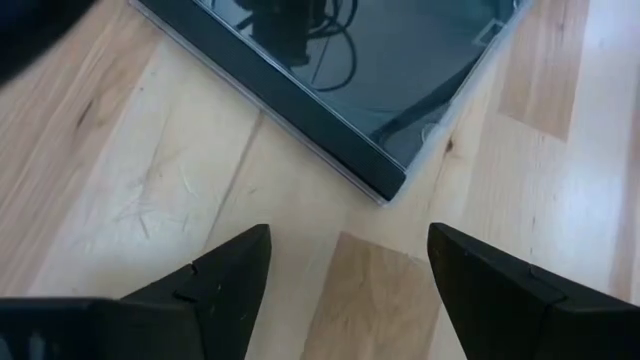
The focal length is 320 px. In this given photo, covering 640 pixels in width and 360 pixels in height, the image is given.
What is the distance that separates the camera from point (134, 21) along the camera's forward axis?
0.126m

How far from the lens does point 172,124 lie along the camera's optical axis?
0.122 meters

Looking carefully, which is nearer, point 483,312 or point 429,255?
point 483,312

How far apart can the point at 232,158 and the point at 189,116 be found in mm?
23

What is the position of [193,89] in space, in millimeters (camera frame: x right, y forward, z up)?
(-50, 126, 37)

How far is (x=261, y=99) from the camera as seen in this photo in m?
0.132

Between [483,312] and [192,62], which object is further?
[192,62]

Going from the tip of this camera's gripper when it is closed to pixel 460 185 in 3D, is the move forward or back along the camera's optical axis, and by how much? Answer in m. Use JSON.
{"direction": "forward", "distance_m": 0.033}

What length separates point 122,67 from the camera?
12.2 cm

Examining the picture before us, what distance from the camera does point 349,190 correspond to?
0.131m

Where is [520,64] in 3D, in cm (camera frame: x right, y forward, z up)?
(10.1, 16.3, 6.0)

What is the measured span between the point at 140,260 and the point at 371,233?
0.278 feet

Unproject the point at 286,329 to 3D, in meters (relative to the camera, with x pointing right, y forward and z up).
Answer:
(-0.013, 0.116, -0.053)

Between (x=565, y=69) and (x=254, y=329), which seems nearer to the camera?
(x=254, y=329)

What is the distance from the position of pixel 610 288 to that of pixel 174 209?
195 millimetres

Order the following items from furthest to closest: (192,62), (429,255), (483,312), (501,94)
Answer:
1. (501,94)
2. (192,62)
3. (429,255)
4. (483,312)

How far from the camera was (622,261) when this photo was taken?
6.10 inches

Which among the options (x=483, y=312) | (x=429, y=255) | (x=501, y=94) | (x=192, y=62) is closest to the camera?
(x=483, y=312)

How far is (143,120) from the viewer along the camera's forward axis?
0.120 metres

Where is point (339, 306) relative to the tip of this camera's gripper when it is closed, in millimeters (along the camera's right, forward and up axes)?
(-4, 12, -27)

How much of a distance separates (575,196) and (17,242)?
229 mm

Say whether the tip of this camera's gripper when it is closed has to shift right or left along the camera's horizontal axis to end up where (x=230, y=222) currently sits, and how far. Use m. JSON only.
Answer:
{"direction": "left", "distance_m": 0.044}

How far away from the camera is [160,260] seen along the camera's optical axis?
0.112 meters

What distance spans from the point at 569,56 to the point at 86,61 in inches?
8.97

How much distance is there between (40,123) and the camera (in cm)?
11.2

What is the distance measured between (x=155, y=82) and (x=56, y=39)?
0.037 meters

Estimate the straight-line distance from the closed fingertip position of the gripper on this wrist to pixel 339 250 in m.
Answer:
0.018
